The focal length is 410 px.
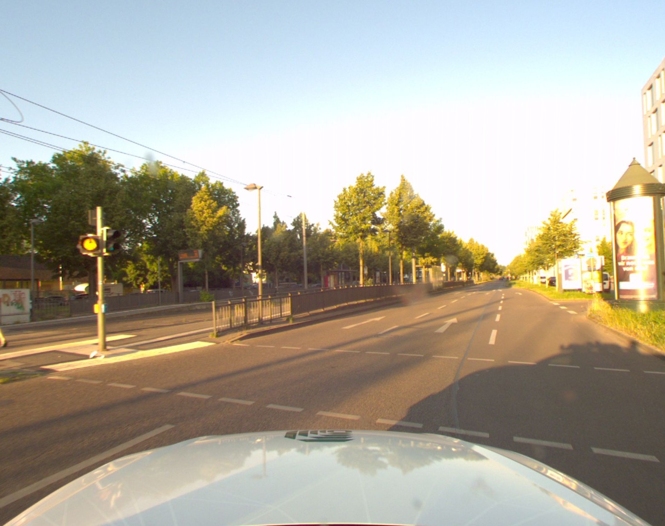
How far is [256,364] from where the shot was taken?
758 centimetres

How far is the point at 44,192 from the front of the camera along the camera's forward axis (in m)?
35.4

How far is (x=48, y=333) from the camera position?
12888 mm

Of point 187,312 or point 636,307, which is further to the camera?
point 187,312

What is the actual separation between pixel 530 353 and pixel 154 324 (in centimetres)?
1277

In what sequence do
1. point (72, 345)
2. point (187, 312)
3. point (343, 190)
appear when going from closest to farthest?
point (72, 345)
point (187, 312)
point (343, 190)

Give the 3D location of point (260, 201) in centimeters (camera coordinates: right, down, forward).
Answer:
(-239, -199, 1346)

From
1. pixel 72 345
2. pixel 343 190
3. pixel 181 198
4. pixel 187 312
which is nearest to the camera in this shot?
pixel 72 345

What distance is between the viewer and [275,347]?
9.60 m

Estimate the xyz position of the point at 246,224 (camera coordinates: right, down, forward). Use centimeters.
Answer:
(-1101, -478, 5157)

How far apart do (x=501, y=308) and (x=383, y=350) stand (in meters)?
15.3

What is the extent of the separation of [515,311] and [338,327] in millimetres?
10660

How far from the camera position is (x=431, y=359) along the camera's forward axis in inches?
317

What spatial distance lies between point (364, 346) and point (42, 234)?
30827 millimetres

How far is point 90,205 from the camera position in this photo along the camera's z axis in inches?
1252

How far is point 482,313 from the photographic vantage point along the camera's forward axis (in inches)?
748

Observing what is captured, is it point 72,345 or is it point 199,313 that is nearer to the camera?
point 72,345

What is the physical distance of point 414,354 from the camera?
28.0ft

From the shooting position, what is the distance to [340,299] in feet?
63.4

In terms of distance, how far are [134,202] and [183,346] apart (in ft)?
123

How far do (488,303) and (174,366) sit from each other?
2361cm

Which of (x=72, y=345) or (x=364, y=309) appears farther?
(x=364, y=309)

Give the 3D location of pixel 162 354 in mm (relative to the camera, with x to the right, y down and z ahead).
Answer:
(-3790, 2007, 8857)
